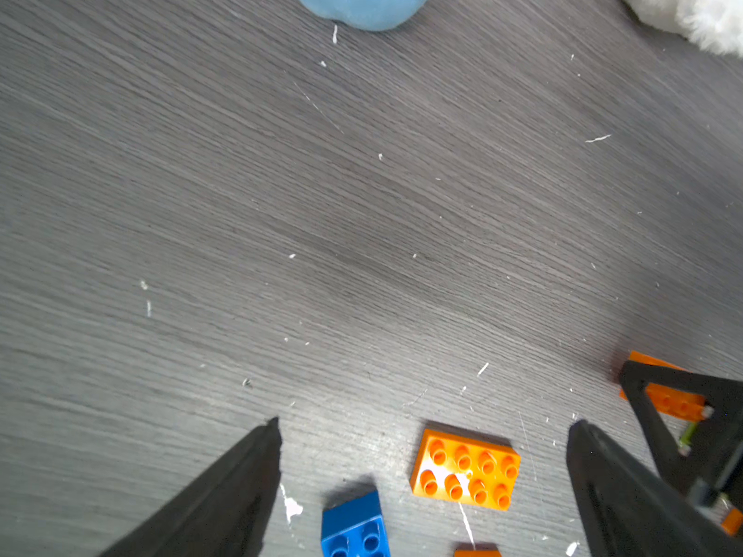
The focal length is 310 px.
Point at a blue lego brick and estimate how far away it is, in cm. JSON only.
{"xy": [353, 528], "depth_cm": 15.7}
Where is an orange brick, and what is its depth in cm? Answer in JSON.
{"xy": [465, 470], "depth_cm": 17.8}
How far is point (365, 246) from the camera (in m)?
0.18
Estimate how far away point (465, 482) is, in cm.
18.2
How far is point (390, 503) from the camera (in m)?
0.18
